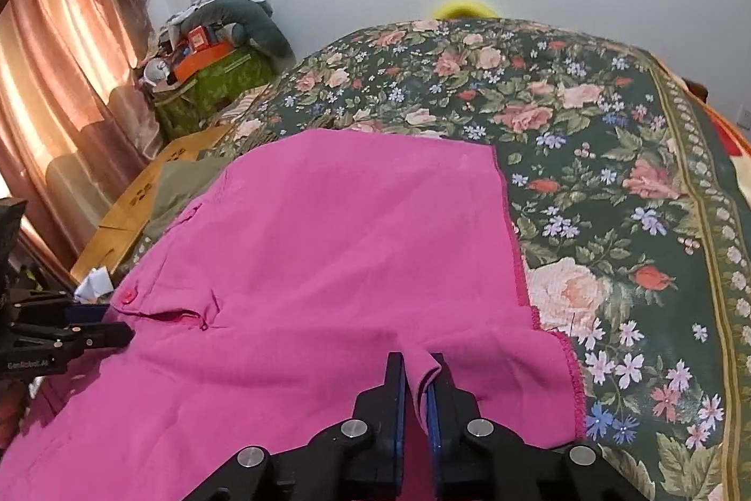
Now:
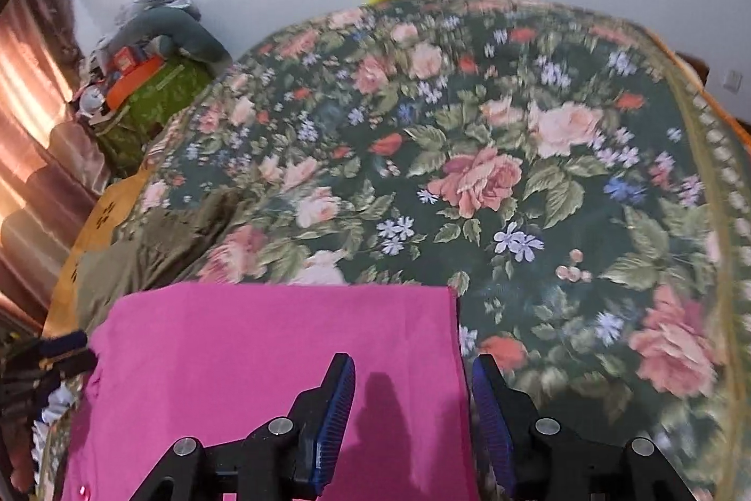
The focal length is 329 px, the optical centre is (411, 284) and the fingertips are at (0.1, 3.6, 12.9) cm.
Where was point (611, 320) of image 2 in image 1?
[609, 172]
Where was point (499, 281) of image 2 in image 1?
[540, 156]
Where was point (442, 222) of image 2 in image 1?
[503, 132]
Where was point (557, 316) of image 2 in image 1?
[576, 172]
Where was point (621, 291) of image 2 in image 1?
[614, 162]
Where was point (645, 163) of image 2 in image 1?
[628, 109]
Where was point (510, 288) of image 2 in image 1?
[547, 160]
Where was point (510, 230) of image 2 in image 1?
[546, 136]
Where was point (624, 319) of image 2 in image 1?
[618, 172]
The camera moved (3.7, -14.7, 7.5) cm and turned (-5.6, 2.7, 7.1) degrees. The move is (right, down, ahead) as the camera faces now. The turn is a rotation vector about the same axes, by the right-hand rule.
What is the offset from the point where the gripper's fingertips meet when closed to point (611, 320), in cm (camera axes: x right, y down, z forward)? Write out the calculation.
In image 1: (609, 172)
Lens distortion: too large to triangulate
Depth by eye: about 13.9 cm
Right of the camera: about 9.8 cm
Down from the camera: about 1.8 cm
From the fingertips = (right, down, depth) - fingertips = (9.8, 1.8, 13.9) - (0.1, 3.6, 12.9) = (9.7, -1.8, 1.0) cm
If I closed now, would that point be between the fingertips? no
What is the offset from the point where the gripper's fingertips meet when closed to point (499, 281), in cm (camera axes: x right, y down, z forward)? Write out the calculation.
In image 1: (540, 156)
Lens distortion: too large to triangulate
Depth by eye: about 17.4 cm
Right of the camera: about 4.8 cm
Down from the camera: about -0.2 cm
From the fingertips = (right, down, depth) - fingertips = (4.8, -0.2, 17.4) - (0.1, 3.6, 12.9) = (4.7, -3.8, 4.5) cm
If I closed now, would that point be between the fingertips? no
